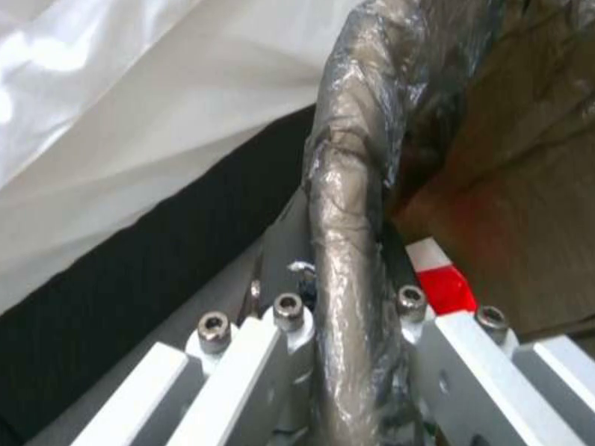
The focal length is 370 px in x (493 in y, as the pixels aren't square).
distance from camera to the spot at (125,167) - 0.247 m.
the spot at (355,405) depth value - 0.086 m.
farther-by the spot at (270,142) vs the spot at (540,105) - 0.182 m.
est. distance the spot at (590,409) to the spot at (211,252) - 0.355 m.
